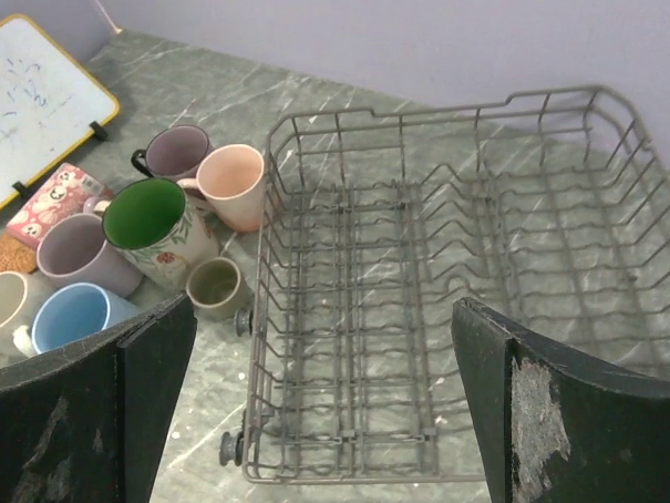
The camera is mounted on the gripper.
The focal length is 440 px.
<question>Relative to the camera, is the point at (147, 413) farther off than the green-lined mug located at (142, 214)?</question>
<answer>No.</answer>
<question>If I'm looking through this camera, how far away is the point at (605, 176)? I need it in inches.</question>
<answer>22.4in.</answer>
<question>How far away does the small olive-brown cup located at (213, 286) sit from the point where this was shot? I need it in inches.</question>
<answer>21.6in.</answer>
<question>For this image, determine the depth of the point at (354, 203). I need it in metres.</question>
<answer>0.603m.</answer>
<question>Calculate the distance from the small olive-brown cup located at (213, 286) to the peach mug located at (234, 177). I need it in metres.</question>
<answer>0.149m.</answer>
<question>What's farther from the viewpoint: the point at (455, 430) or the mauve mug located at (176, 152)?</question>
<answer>The mauve mug located at (176, 152).</answer>
